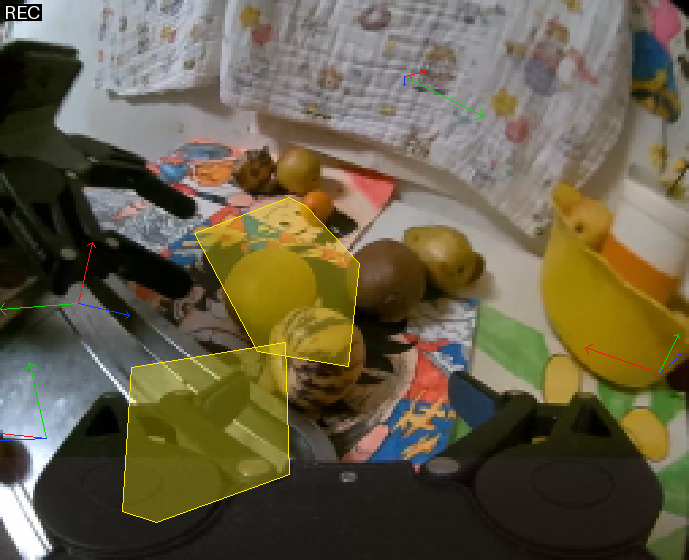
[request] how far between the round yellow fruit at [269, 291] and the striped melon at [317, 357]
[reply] 5.2 cm
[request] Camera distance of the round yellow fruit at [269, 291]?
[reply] 17.7 cm
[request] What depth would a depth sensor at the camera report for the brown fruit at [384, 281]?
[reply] 20.8 cm
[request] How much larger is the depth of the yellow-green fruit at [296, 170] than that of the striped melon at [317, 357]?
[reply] 19.2 cm
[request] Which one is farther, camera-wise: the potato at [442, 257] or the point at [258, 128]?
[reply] the point at [258, 128]
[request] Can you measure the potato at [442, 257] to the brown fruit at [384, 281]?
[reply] 5.7 cm
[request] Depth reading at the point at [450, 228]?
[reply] 24.7 cm
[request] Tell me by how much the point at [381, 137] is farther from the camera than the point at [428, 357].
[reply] 11.9 cm
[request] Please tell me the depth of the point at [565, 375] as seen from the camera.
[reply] 21.2 cm
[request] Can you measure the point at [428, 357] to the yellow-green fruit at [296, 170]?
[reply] 25.1 cm
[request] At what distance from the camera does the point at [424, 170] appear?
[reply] 34.5 cm
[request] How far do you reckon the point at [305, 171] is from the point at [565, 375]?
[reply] 32.8 cm
